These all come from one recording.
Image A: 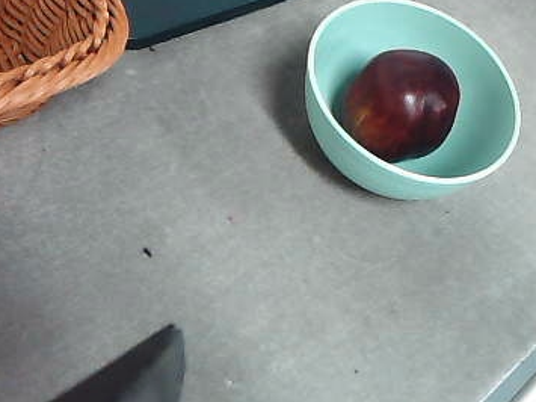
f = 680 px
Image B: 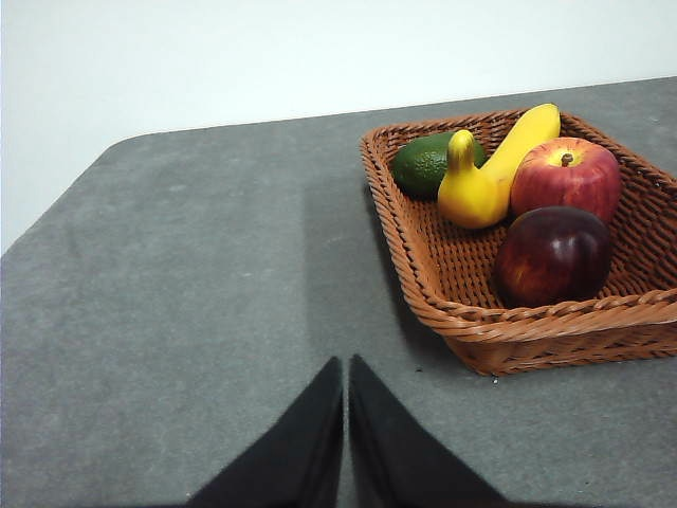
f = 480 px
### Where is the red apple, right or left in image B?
right

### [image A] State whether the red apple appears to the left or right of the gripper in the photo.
right

